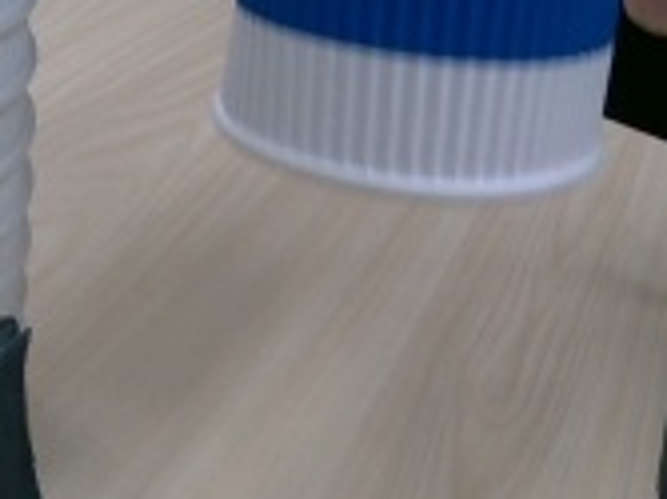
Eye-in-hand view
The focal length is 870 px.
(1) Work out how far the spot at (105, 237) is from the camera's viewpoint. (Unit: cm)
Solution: 30.4
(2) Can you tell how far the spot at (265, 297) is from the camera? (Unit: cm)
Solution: 30.1
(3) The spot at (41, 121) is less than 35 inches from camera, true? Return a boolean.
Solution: true
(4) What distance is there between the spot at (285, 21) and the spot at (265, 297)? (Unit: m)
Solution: 0.159
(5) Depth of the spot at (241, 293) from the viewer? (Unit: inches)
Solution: 11.8
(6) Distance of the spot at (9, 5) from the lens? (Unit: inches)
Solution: 5.8
